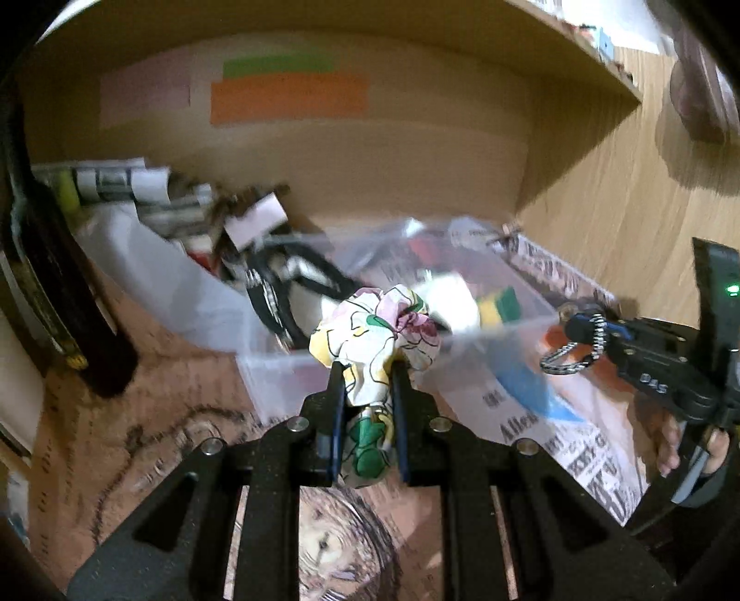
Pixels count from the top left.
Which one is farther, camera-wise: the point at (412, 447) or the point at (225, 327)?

The point at (225, 327)

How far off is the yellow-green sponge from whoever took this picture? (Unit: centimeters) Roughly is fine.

About 22 cm

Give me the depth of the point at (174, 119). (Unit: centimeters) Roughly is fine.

About 24 cm

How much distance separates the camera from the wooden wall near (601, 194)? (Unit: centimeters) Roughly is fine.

About 30 cm

